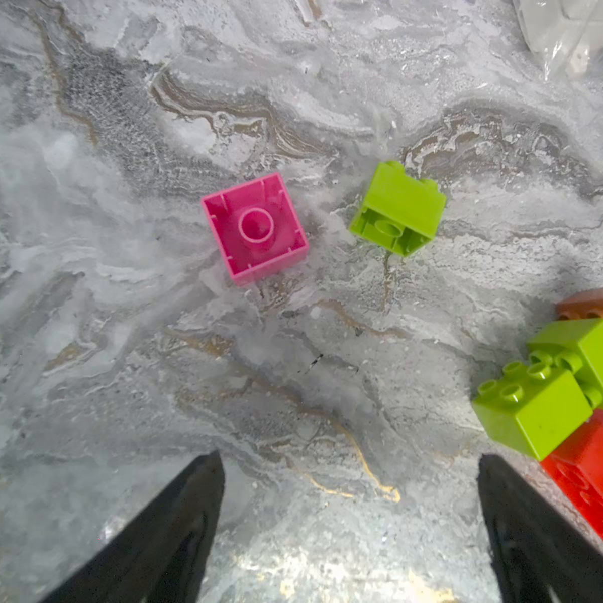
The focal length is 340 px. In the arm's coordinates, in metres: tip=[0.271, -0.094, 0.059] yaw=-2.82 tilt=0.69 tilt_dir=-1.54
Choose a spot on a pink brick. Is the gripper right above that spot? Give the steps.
Pink brick: at (255, 224)
Spot straight below the gripper: (322, 435)
Offset right in the image ≈ -0.031 m
Offset up in the image ≈ 0.079 m
Image right, in the arm's axes = (cos(yaw), sin(yaw)) = (cos(-2.82), sin(-2.82)) = (-0.949, -0.316)
Image up, in the arm's axes = (-sin(yaw), cos(yaw)) = (0.316, -0.949)
Move = offset right × image right + offset up × image up = -0.031 × (-0.949, -0.316) + 0.079 × (0.316, -0.949) = (0.054, -0.065) m
Goal = tip + move = (0.271, -0.094) + (0.054, -0.065) = (0.325, -0.159) m
Distance to move = √(0.054² + (-0.065)²) = 0.085 m
Lined up (within 0.02 m)? 0.085 ≥ 0.02, so no
